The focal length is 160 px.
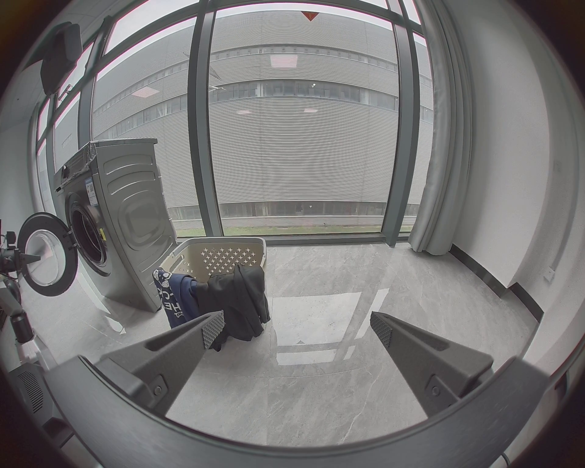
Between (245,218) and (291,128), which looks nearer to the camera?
(291,128)

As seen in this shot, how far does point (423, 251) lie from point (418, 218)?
325mm

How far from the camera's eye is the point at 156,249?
664 mm

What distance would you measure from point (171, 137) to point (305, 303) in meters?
1.45

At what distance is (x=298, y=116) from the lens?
0.93 metres

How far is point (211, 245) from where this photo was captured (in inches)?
25.61

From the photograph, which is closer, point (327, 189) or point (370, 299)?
point (370, 299)

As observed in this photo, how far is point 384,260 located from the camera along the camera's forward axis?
1074 millimetres

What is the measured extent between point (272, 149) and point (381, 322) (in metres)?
1.15

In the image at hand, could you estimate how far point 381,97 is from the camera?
85.9 centimetres

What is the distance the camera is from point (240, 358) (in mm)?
500

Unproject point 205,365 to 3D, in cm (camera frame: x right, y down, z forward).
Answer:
(-33.9, 51.1, 45.0)

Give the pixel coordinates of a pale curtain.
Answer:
(439, 141)

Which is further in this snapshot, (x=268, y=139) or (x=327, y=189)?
(x=327, y=189)

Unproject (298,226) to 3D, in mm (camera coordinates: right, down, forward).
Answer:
(46, -60, 1307)

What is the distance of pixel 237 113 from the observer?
88.8 centimetres

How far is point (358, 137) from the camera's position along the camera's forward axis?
1.01m

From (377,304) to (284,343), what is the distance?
514 mm
